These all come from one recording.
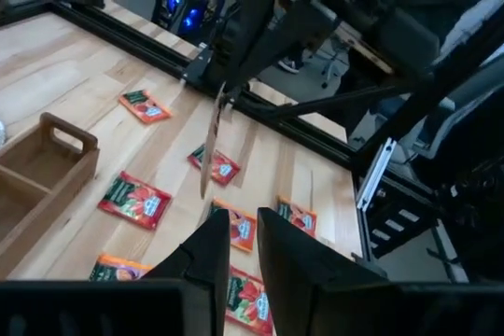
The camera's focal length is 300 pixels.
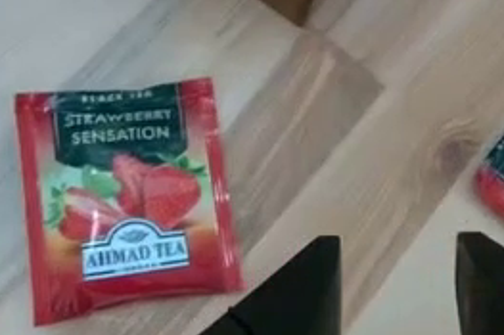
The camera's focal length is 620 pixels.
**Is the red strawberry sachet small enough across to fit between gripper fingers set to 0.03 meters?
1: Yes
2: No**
2

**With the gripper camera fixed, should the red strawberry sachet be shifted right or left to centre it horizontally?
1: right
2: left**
1

